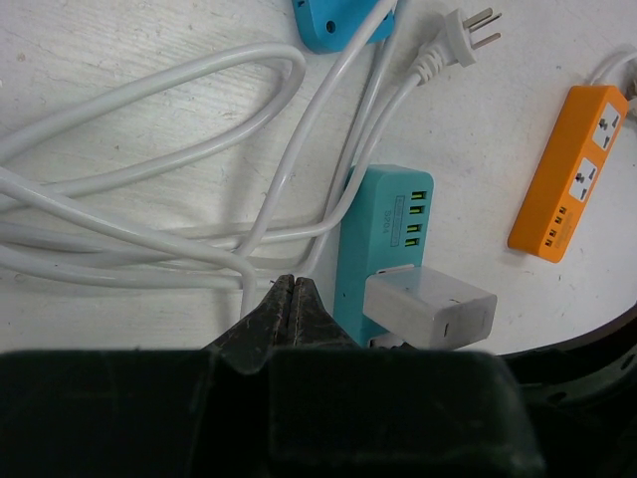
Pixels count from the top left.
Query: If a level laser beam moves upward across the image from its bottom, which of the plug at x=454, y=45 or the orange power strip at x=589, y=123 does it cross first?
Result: The orange power strip
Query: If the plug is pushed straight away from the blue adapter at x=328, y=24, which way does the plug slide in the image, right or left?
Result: Right
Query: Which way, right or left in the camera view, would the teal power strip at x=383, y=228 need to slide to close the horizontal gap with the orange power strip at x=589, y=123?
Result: Right
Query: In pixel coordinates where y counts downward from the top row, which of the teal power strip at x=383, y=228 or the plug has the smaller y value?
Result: The plug
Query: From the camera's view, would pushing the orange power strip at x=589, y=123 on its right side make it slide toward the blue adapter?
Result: Yes
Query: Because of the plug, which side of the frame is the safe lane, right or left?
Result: Left
